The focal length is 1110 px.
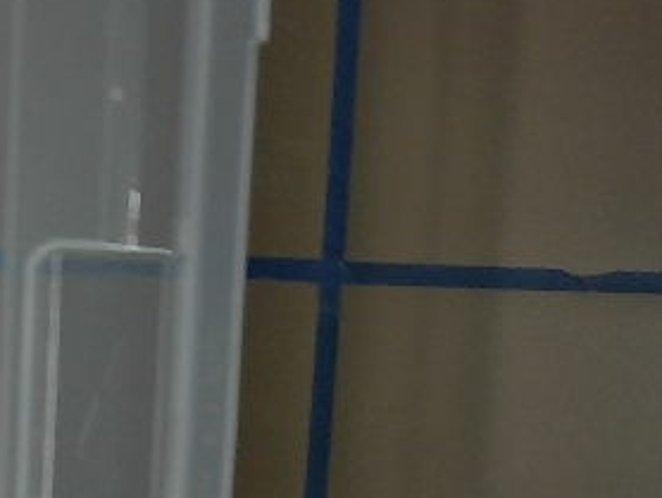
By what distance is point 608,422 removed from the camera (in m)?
0.513

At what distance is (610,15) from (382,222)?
0.131 m

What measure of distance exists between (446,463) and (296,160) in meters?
0.151

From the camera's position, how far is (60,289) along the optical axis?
460 mm

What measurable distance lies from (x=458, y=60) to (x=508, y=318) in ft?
0.374

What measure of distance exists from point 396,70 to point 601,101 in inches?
3.57

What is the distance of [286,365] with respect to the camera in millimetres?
483

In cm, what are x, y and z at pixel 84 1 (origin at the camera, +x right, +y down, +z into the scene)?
(-10.1, -10.2, 44.8)

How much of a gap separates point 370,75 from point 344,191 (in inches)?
1.98

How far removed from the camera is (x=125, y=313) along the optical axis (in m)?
0.465

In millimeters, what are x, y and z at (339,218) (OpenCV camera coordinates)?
(3, -13, 479)

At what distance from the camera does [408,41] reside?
475 millimetres

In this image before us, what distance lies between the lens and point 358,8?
1.542ft

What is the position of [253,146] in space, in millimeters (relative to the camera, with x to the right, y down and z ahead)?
(-33, -43, 470)

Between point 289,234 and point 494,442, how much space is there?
5.19 inches

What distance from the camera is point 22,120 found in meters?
0.449

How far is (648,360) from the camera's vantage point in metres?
0.513

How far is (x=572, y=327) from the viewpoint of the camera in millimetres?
504
